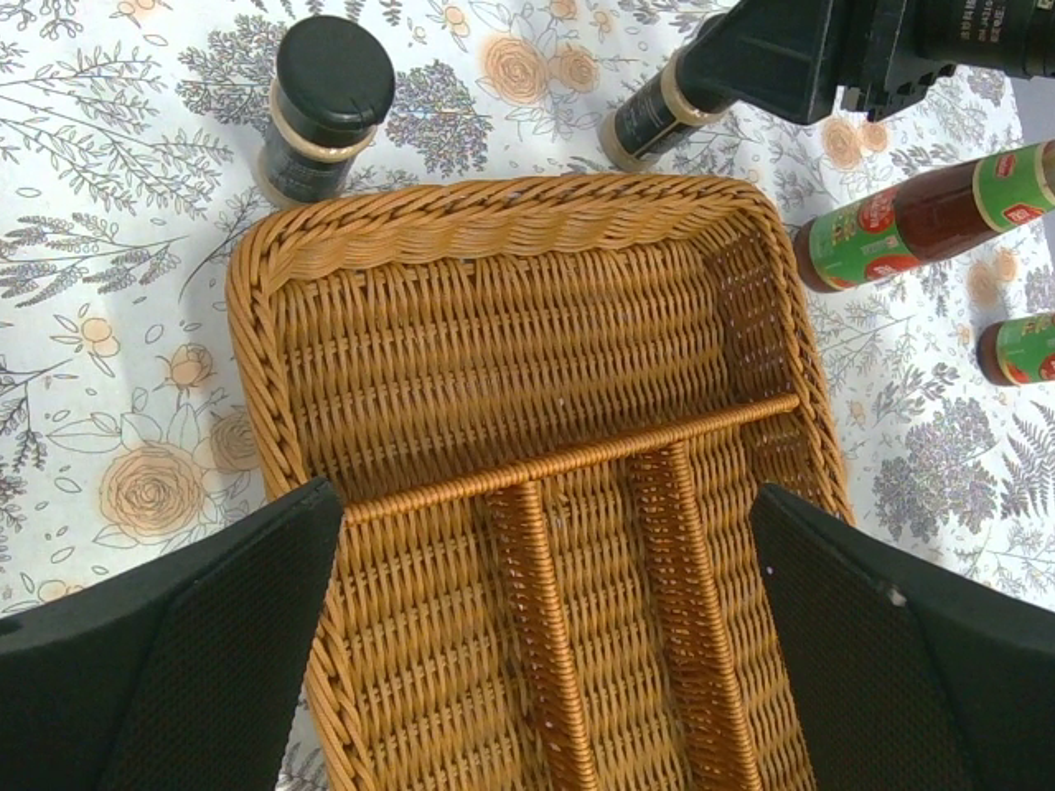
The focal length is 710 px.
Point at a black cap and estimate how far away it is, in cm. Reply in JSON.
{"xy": [333, 58], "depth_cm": 24.7}
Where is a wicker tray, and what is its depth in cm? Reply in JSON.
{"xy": [526, 350], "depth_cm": 37.7}
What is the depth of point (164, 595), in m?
0.09
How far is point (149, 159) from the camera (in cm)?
31.1
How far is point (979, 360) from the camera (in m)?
0.57
